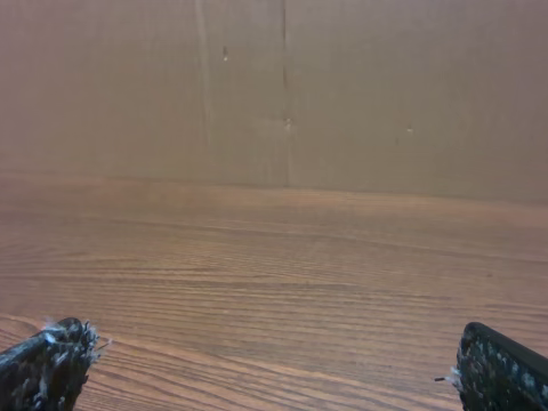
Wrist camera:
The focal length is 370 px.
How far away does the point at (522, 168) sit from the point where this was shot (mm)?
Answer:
About 547 millimeters
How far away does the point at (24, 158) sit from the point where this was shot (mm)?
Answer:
About 800 millimeters
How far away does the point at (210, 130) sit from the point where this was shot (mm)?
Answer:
About 657 millimeters
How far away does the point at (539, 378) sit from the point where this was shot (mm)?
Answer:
About 66 millimeters
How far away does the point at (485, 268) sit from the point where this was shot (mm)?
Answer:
About 416 millimeters
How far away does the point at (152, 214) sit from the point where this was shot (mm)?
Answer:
About 592 millimeters
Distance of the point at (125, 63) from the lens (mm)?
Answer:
About 648 millimeters
